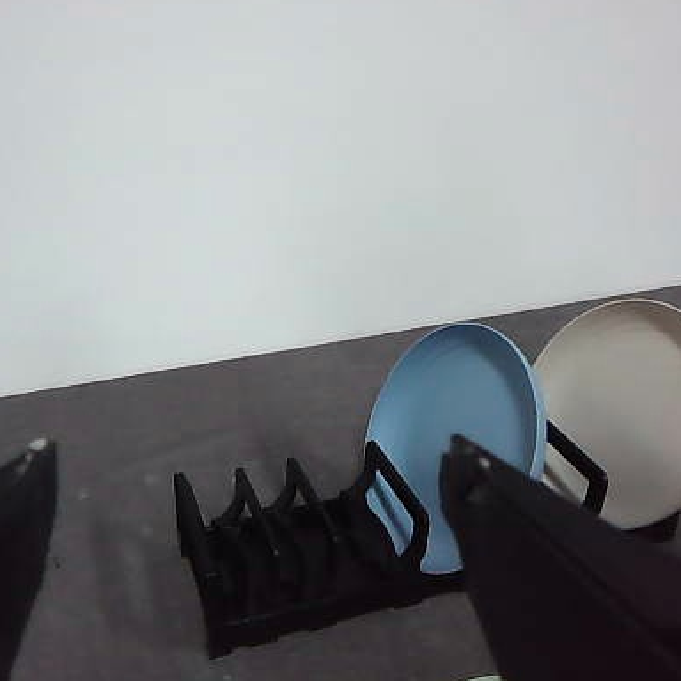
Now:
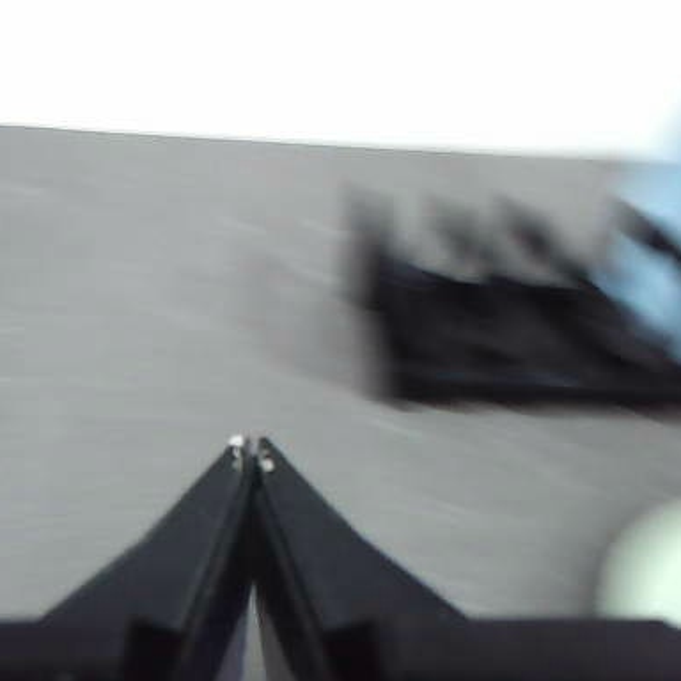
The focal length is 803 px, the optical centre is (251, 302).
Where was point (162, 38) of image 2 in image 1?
out of view
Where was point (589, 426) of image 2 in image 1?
[360, 630]
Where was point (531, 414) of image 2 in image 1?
[319, 631]
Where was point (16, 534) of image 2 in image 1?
out of view
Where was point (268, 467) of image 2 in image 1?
on the gripper
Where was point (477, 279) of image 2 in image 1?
[267, 515]
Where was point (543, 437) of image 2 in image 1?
[329, 651]
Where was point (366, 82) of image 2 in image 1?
[156, 322]
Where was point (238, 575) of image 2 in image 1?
on the gripper
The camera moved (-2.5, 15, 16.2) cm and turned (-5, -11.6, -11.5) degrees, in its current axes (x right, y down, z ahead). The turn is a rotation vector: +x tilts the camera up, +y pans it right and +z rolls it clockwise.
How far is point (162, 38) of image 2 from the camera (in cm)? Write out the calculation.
In image 1: out of view, so can't triangulate
Depth ≈ 74.9 cm
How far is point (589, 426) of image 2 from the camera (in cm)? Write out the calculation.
In image 1: (360, 630)
Lens distortion: small
Without the rotation = (360, 630) rotated by (5, 11.6, 11.5) degrees = (462, 594)
Disparity in y = 594 - 426 = 168 px
Pixels from centre = 594 - 302 = 292 px
Depth = (focal length × move down - pixels from centre × move ahead) / disparity = (803 × 15 - 292 × 16.2) / 168 = (12045 - 4730.4) / 168 = 7314.6 / 168 = 43.5 cm
